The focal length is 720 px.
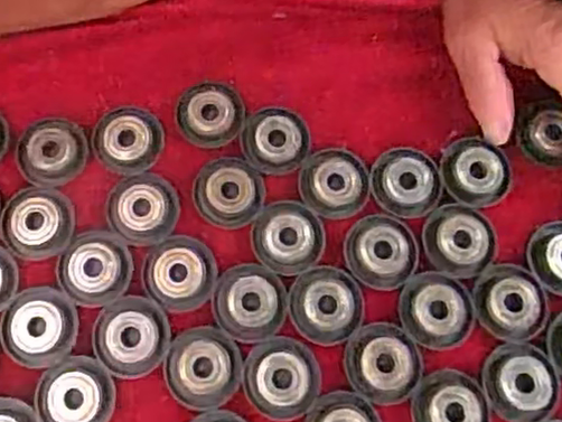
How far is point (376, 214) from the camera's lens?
34.0 cm

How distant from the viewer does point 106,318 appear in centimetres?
31.9

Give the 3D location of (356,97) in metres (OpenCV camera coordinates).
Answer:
(0.037, -0.056, 0.356)

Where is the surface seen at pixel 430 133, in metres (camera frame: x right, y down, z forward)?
(0.071, -0.038, 0.351)

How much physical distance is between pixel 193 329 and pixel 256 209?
6.0cm

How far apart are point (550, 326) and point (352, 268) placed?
9.0cm

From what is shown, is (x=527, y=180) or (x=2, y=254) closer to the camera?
(x=2, y=254)

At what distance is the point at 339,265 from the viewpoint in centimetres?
33.5

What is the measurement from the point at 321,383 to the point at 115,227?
0.112m

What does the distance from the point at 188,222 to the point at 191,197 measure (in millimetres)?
12

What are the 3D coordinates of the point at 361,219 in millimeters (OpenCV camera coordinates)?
(36, 3, 339)

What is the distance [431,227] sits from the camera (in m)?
0.342

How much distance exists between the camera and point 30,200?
1.053 feet

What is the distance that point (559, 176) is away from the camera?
35.2cm

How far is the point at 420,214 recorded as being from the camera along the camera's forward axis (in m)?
0.341

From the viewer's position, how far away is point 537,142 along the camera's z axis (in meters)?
0.353

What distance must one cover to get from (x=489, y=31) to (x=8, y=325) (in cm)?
25.4

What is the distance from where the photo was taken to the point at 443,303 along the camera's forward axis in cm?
33.3

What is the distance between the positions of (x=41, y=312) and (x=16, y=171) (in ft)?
0.219
